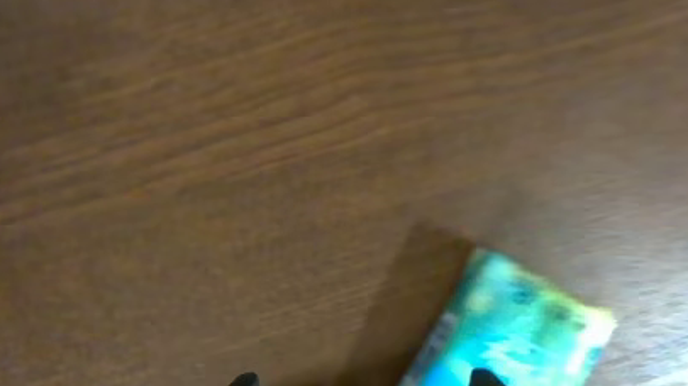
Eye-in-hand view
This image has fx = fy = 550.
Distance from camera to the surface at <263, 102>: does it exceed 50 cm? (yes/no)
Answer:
no
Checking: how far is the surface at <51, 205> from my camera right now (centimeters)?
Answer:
roughly 20.0 cm
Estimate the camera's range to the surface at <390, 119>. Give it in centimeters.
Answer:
roughly 21.0 cm
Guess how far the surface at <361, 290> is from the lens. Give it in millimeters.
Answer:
roughly 211 mm
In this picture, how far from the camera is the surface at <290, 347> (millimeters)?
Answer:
roughly 209 mm
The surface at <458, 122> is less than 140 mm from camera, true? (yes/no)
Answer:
no
